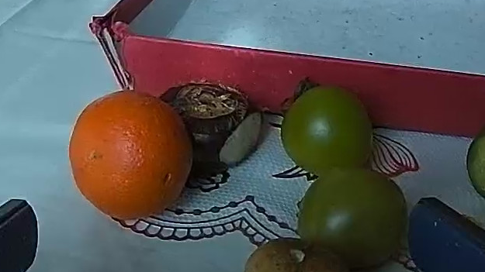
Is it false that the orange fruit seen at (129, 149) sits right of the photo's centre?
yes
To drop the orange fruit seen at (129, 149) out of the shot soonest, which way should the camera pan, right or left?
right
